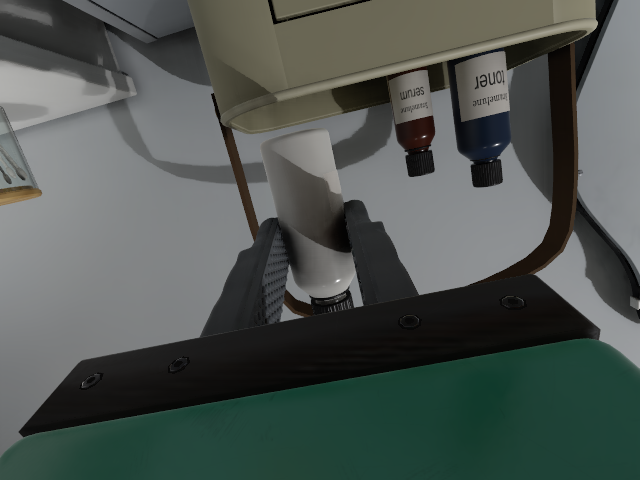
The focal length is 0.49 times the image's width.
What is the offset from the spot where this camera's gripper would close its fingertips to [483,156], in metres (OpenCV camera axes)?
(0.139, -0.063, 0.088)

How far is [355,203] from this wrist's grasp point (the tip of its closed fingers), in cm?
2.9

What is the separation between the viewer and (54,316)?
0.518 meters

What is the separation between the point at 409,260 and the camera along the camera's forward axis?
439 mm

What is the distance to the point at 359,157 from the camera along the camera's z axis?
0.409m

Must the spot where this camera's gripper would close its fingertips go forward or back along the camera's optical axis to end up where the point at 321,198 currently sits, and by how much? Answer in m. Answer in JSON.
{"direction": "back", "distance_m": 0.027}

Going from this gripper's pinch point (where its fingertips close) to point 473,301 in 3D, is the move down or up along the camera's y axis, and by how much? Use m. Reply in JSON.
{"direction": "down", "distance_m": 0.019}

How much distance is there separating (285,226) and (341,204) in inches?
1.21

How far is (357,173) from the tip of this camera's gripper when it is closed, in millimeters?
247

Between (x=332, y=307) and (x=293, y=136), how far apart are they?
9.1 centimetres

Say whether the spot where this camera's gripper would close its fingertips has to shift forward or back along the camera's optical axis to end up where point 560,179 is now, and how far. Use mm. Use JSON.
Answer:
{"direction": "forward", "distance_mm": 93}

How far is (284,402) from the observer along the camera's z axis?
0.055 metres

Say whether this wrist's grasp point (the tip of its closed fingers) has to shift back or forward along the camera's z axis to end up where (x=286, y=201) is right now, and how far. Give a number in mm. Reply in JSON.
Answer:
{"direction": "back", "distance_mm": 26}

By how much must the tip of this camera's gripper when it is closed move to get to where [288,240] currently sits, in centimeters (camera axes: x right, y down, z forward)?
(-1.4, 0.7, -1.7)

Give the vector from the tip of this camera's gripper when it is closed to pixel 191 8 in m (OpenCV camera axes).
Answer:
(-0.077, -0.137, 0.018)

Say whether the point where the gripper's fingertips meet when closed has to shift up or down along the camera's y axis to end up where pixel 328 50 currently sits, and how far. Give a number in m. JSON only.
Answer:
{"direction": "up", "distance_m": 0.100}

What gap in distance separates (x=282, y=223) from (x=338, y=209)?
30 mm

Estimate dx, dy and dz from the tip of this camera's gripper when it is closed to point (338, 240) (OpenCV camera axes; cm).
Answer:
(1.2, 0.7, -2.0)

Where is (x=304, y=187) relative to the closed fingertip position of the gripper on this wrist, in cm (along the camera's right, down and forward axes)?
(-0.5, -1.9, -3.0)

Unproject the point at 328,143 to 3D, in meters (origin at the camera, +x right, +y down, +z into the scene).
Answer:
(0.004, -0.048, 0.161)
